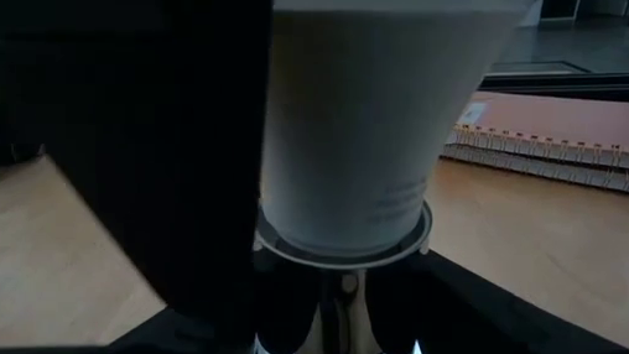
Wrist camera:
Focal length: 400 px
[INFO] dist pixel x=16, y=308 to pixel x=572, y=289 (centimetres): 24.7
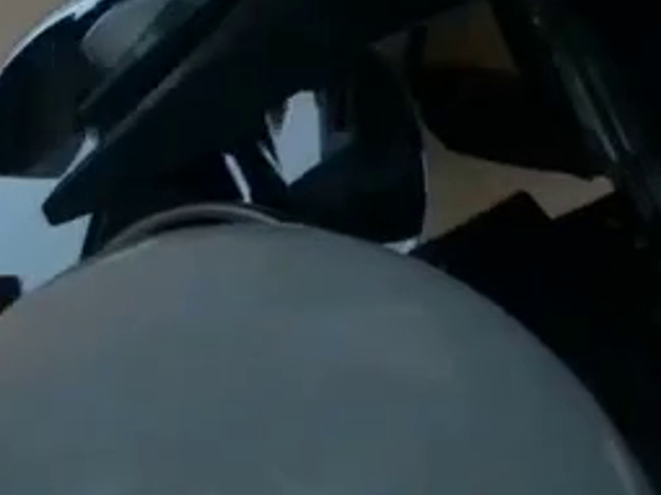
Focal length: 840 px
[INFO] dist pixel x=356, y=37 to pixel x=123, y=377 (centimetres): 5.3
